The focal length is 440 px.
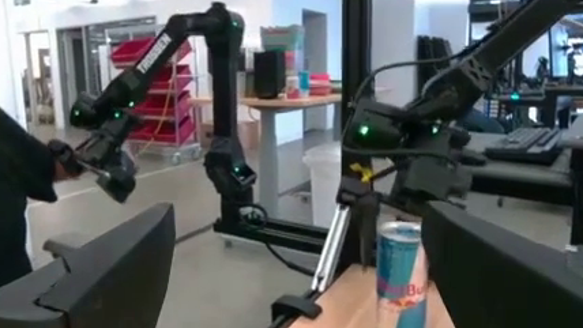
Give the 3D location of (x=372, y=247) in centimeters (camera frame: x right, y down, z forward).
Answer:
(12.0, 12.4, 67.9)

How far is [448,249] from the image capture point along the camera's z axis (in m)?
0.098

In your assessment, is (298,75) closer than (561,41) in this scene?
Yes

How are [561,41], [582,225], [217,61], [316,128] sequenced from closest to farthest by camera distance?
[217,61]
[582,225]
[561,41]
[316,128]

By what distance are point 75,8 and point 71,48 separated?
1.575 ft

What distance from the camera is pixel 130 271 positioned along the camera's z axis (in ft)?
0.252

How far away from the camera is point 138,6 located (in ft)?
16.315

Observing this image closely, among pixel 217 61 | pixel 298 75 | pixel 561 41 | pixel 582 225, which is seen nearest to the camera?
pixel 217 61

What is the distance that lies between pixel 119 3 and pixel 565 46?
14.888 ft

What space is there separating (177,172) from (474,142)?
12.318 feet

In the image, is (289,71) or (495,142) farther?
(289,71)

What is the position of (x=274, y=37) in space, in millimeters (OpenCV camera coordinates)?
(-103, -740, 2537)

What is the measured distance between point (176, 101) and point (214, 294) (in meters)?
3.067

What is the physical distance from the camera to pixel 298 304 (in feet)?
1.865

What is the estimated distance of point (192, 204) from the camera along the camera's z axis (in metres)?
3.506

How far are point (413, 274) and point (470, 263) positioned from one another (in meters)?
0.391

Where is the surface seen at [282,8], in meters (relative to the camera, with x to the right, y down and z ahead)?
(-0.113, -1.864, 5.201)

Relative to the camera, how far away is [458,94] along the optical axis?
0.528 meters

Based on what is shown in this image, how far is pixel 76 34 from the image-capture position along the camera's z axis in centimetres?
481.0

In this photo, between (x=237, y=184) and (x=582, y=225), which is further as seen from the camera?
(x=582, y=225)

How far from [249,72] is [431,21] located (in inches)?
128.51

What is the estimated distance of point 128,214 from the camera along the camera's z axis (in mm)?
3327

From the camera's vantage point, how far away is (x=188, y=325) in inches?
75.06
